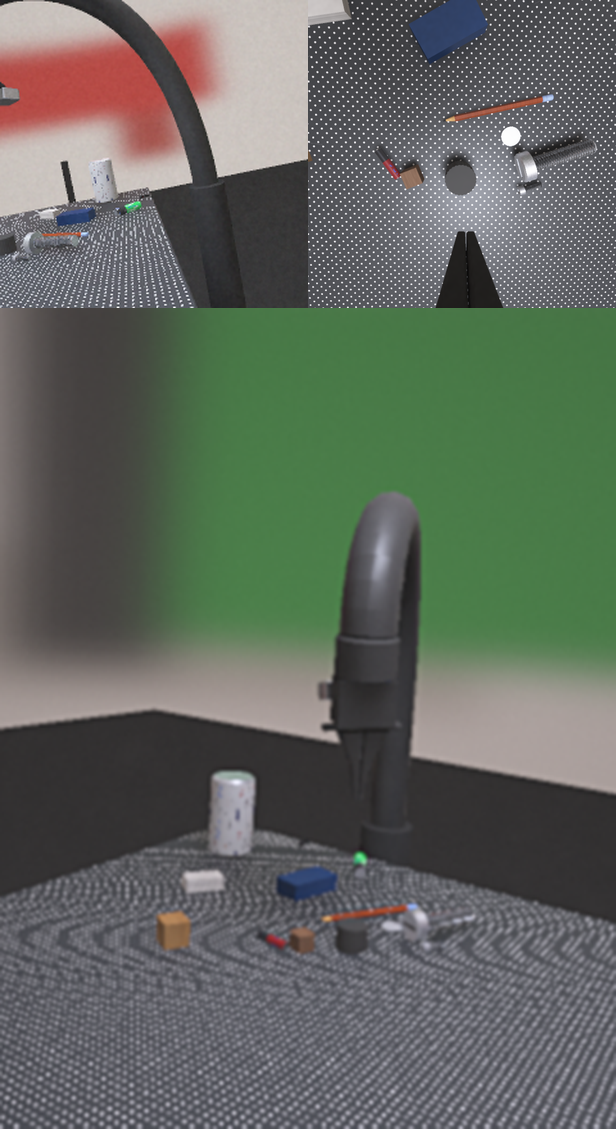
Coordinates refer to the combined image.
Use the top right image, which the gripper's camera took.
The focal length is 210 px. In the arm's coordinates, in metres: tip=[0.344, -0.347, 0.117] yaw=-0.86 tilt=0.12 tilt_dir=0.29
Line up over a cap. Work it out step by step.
Cap: pixel (460, 178)
Where the gripper would land: (456, 173)
Gap right in the picture ≈ 0.005 m
Gap up in the picture ≈ -0.005 m
Picture right, in the arm's axes = (cos(yaw), sin(yaw)) = (cos(-0.86), sin(-0.86)) = (0.652, -0.758)
Picture up, in the arm's axes = (-sin(yaw), cos(yaw)) = (0.758, 0.652)
Move = gap right × picture right + gap up × picture up = 0.005 × (0.652, -0.758) + (-0.005) × (0.758, 0.652) = (-0.001, -0.007) m
New position = tip + move = (0.344, -0.347) + (-0.001, -0.007) = (0.343, -0.354) m
Length of the move = √((-0.001)² + (-0.007)²) = 0.007 m
Lined up to begin with (within 0.02 m)? 0.007 < 0.02, so yes
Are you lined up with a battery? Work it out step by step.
Battery: pixel (387, 163)
Where the gripper would land: (456, 173)
Gap right in the picture ≈ -0.087 m
Gap up in the picture ≈ 0.010 m
Picture right, in the arm's axes = (cos(yaw), sin(yaw)) = (cos(-0.86), sin(-0.86)) = (0.652, -0.758)
Picture up, in the arm's axes = (-sin(yaw), cos(yaw)) = (0.758, 0.652)
Move = gap right × picture right + gap up × picture up = -0.087 × (0.652, -0.758) + 0.010 × (0.758, 0.652) = (-0.049, 0.072) m
New position = tip + move = (0.344, -0.347) + (-0.049, 0.072) = (0.295, -0.275) m
Length of the move = √((-0.049)² + 0.072²) = 0.087 m
Lined up (within 0.02 m)? 0.087 ≥ 0.02, so no
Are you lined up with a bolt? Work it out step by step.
Bolt: pixel (527, 188)
Where the gripper would land: (456, 173)
Gap right in the picture ≈ 0.097 m
Gap up in the picture ≈ -0.025 m
Picture right, in the arm's axes = (cos(yaw), sin(yaw)) = (cos(-0.86), sin(-0.86)) = (0.652, -0.758)
Picture up, in the arm's axes = (-sin(yaw), cos(yaw)) = (0.758, 0.652)
Move = gap right × picture right + gap up × picture up = 0.097 × (0.652, -0.758) + (-0.025) × (0.758, 0.652) = (0.044, -0.090) m
New position = tip + move = (0.344, -0.347) + (0.044, -0.090) = (0.388, -0.437) m
Length of the move = √(0.044² + (-0.090)²) = 0.100 m
Lined up (within 0.02 m)? 0.100 ≥ 0.02, so no
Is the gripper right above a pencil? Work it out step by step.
Pencil: pixel (500, 108)
Where the gripper would land: (456, 173)
Gap right in the picture ≈ 0.057 m
Gap up in the picture ≈ 0.080 m
Picture right, in the arm's axes = (cos(yaw), sin(yaw)) = (cos(-0.86), sin(-0.86)) = (0.652, -0.758)
Picture up, in the arm's axes = (-sin(yaw), cos(yaw)) = (0.758, 0.652)
Move = gap right × picture right + gap up × picture up = 0.057 × (0.652, -0.758) + 0.080 × (0.758, 0.652) = (0.098, 0.009) m
New position = tip + move = (0.344, -0.347) + (0.098, 0.009) = (0.442, -0.338) m
Length of the move = √(0.098² + 0.009²) = 0.098 m
Lined up (within 0.02 m)? 0.098 ≥ 0.02, so no
